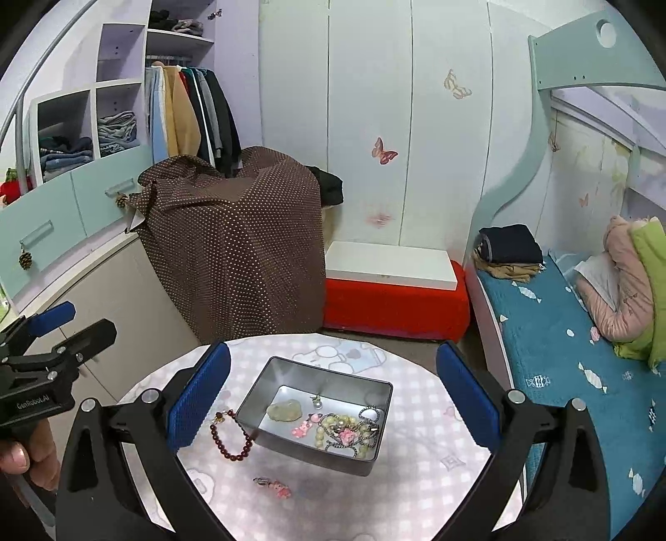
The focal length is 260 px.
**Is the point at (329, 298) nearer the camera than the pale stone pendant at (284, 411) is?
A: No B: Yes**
A: No

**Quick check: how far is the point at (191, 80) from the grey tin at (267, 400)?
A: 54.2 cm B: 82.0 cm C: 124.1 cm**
C: 124.1 cm

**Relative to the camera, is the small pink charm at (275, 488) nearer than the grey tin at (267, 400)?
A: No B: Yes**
B: Yes

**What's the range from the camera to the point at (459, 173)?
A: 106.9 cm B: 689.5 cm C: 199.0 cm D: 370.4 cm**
A: 106.9 cm

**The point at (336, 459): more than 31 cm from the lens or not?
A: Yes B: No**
B: No

